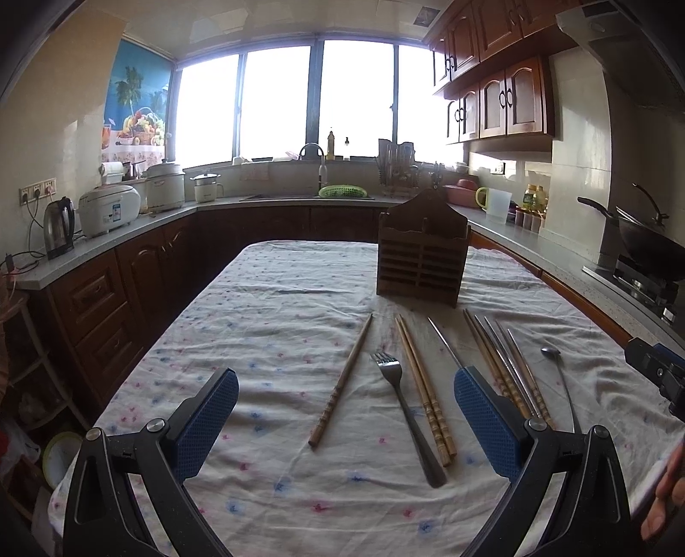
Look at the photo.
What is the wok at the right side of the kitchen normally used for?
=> It is normally used for stir-frying and cooking food.
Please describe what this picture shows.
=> The picture shows a kitchen in which a table covered with a patterned white cloth holds chopsticks, other utensils and a brown slatted holder, with gripper jaws visible in the foreground.
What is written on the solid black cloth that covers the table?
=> The cloth is white with small coloured marks, not solid black.
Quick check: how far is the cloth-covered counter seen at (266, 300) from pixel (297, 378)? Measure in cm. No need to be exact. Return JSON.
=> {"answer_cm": 20}
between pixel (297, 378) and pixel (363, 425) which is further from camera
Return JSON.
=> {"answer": "pixel (297, 378)"}
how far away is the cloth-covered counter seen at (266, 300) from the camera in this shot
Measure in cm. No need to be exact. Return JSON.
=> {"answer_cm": 43}
